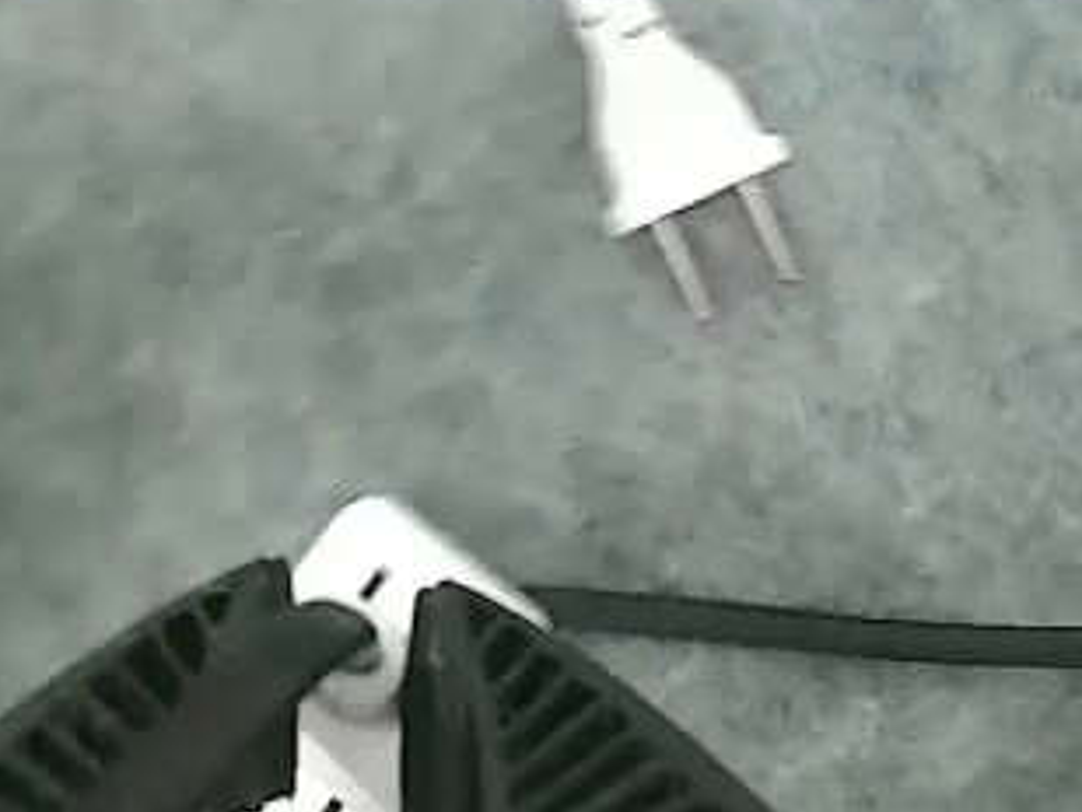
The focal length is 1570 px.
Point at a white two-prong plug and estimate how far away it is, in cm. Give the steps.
Pixel: (681, 141)
Opposite edges: (593, 140), (747, 104)
Size in pixels = sqrt((747 - 593)**2 + (140 - 104)**2) = 158 px
Actual size ~ 2.0 cm
Depth = focal length * actual size / size in pixels = 1570 * 2.0 / 158 = 19.9 cm
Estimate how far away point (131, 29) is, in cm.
21.1
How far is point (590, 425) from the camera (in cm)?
21.4
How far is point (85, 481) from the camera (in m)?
0.208
